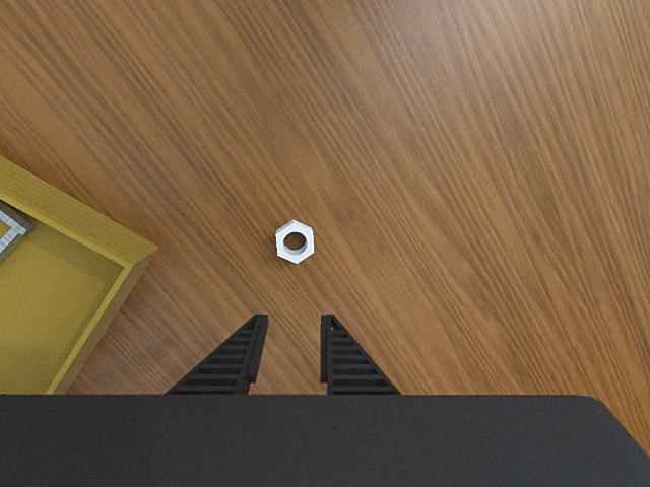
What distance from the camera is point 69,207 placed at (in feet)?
0.489

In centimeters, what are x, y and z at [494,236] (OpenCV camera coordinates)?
(10.2, -0.4, 19.3)

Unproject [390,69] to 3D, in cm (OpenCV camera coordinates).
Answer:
(3.3, -8.8, 16.2)

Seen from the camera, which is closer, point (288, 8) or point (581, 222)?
point (288, 8)

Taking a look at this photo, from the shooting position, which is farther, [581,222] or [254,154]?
[581,222]

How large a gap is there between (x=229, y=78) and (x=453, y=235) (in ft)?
0.484

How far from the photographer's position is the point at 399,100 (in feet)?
0.547

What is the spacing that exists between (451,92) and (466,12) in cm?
3.7

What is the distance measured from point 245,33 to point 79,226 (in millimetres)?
115

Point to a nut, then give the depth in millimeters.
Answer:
[297,253], 174 millimeters

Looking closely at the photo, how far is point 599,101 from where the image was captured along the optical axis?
18.1 cm

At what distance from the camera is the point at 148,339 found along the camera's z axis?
0.182 m

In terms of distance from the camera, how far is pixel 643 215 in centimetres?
20.3

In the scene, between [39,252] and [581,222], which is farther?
[581,222]

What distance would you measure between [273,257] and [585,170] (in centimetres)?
19.0

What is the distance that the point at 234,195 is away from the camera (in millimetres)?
168

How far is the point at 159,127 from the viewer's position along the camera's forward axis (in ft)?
0.511

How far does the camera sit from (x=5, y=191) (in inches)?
5.11
